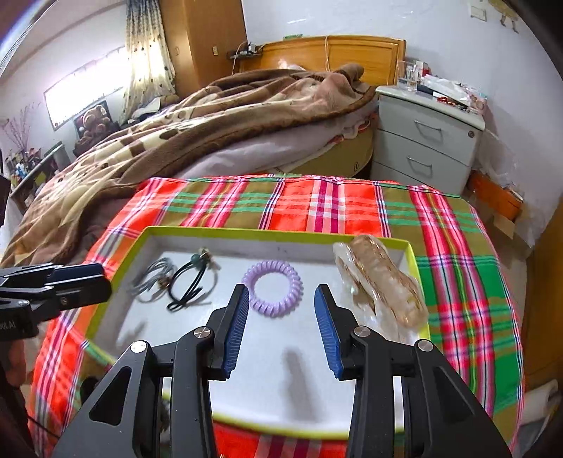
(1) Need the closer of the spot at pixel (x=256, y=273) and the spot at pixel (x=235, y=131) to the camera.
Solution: It's the spot at pixel (x=256, y=273).
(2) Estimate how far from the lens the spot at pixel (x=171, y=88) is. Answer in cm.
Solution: The depth is 177.3 centimeters.
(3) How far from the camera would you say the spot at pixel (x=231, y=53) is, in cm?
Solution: About 137.6 centimeters.
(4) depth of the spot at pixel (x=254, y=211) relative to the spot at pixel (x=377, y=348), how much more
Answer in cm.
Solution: by 19.1 centimeters
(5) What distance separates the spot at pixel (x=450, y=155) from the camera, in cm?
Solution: The depth is 51.3 centimeters.
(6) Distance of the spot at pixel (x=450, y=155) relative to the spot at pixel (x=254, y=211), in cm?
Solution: I'd say 69.2 centimeters.
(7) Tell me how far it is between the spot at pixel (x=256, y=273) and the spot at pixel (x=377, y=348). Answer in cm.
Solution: approx 14.2 centimeters
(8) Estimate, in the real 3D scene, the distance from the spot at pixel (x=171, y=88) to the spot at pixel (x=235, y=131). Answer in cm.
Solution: Best guess: 218.6 centimeters.
